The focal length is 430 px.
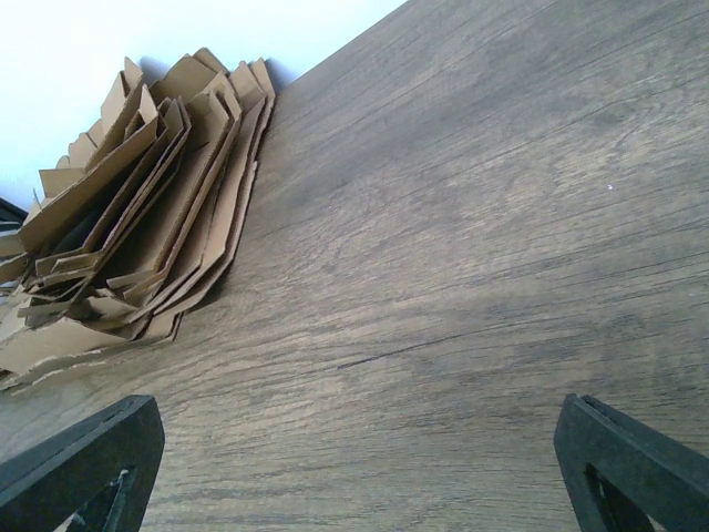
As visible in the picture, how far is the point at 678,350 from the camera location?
0.505ft

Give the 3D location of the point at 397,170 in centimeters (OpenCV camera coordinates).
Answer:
(3.2, -6.9, 31.3)

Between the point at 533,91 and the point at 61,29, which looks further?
the point at 61,29

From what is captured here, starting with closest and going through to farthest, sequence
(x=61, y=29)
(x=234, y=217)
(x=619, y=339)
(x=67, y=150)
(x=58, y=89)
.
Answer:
(x=619, y=339)
(x=234, y=217)
(x=61, y=29)
(x=58, y=89)
(x=67, y=150)

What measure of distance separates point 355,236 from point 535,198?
0.400 feet

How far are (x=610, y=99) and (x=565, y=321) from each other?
0.428ft

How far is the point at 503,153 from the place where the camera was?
257 millimetres

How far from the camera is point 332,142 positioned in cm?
39.3

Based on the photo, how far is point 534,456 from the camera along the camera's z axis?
0.165 m

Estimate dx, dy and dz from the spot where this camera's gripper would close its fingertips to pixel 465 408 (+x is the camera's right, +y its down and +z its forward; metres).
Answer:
(0.049, 0.029, 0.096)

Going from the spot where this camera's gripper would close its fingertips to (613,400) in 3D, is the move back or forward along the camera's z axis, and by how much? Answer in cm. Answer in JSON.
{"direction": "forward", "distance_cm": 6.3}

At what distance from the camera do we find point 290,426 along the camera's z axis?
248 mm

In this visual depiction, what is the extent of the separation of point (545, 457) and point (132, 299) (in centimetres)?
36.5

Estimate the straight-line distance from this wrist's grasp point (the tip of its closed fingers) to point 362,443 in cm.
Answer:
13.0

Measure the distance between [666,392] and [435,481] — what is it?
0.308 feet

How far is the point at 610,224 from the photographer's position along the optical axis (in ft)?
0.635

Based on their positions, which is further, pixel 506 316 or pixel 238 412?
pixel 238 412

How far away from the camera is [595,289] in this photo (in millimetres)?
183

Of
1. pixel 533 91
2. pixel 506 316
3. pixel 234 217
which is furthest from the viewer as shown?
pixel 234 217

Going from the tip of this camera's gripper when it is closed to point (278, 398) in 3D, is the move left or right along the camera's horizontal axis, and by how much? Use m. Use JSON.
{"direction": "left", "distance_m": 0.047}

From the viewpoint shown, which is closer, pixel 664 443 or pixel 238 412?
pixel 664 443

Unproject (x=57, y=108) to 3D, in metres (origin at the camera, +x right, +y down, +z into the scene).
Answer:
(-0.436, -0.233, 0.631)

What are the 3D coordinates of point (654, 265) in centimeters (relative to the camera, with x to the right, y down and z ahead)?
(12.2, 0.0, 17.3)

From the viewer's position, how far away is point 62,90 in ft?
1.991

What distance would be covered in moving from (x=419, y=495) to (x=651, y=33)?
0.268 meters

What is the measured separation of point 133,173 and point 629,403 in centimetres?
45.5

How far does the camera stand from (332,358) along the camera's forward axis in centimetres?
25.6
